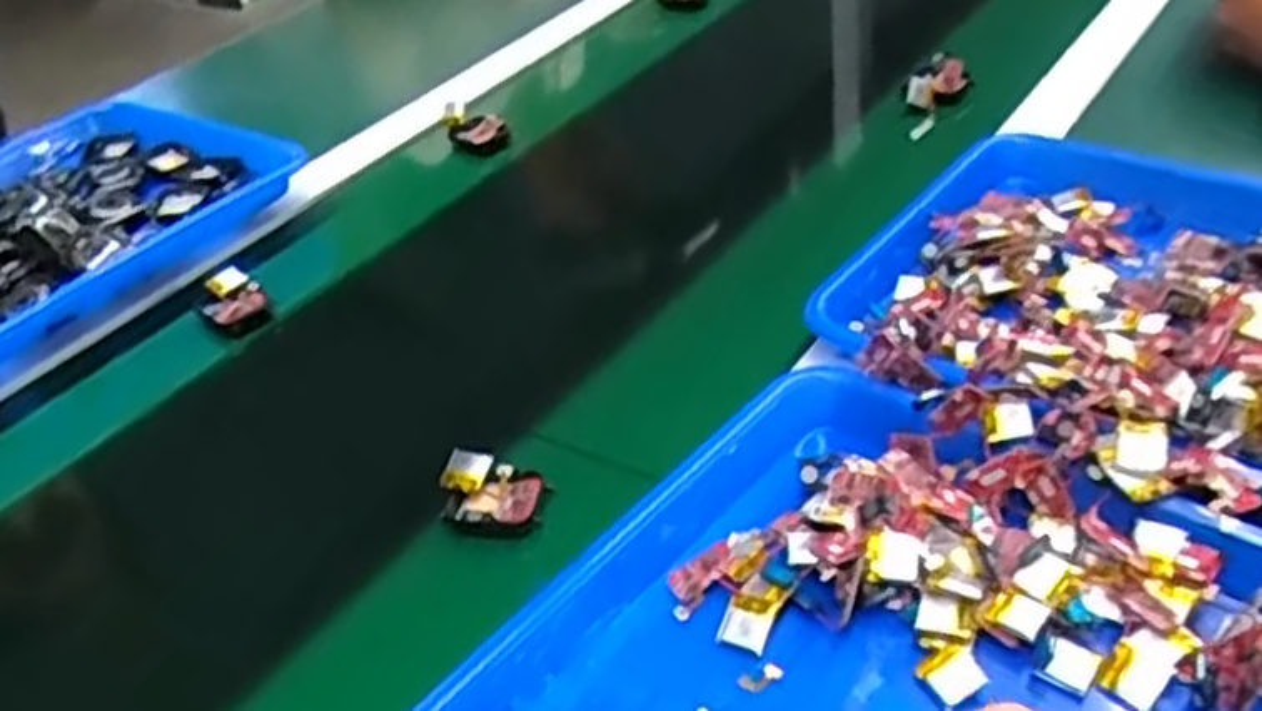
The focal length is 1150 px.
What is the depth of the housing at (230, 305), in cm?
72.2
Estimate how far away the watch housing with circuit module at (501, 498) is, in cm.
55.0
